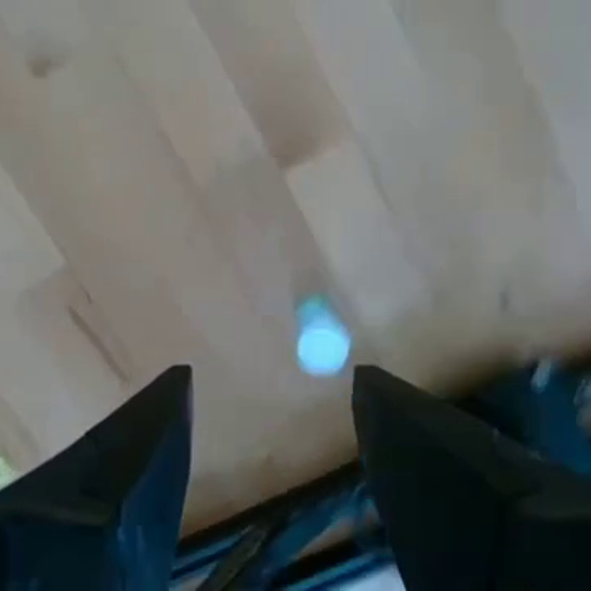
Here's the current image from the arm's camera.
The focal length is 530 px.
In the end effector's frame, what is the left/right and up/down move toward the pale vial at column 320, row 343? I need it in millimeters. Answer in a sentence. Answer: To center the pale vial at column 320, row 343 on the tool axis, the gripper moves 35 millimeters to the right and 70 millimeters down.
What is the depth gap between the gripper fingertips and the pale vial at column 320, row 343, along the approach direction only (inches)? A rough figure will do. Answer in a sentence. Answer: The approach depth from the fingertips to the pale vial at column 320, row 343 is about 6 inches.
